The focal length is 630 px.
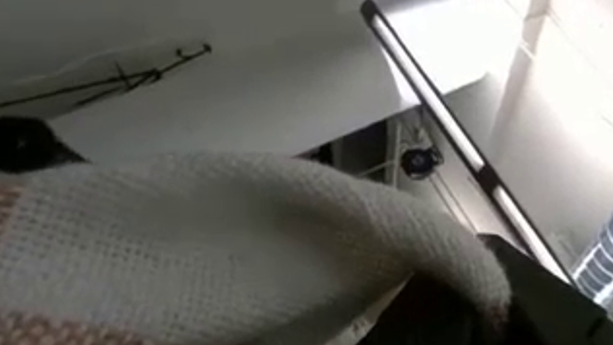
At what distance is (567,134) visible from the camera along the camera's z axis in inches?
118.57

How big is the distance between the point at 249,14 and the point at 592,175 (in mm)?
1871

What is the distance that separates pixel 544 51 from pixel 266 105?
1415mm

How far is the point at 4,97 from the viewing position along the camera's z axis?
2.94m

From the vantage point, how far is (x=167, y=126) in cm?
319.6

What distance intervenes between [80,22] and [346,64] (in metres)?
1.29

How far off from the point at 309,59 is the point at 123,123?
3.182ft

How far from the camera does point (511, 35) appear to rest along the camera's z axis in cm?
294.6

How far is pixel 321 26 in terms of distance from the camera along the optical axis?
133.61 inches

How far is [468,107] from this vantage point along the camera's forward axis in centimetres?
366.2

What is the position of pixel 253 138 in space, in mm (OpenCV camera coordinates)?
(-258, -174, 3267)

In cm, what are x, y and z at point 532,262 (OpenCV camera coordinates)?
(3.1, 1.3, 8.4)

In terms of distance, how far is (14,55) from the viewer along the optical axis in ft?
9.19

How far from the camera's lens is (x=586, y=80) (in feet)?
8.76

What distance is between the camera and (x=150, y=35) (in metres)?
2.99

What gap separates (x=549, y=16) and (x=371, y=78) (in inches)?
40.61

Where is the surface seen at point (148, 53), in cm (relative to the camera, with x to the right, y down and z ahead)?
(-73.0, -56.4, 307.8)

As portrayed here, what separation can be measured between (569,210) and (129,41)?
240.1cm

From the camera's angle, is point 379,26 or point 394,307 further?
point 379,26
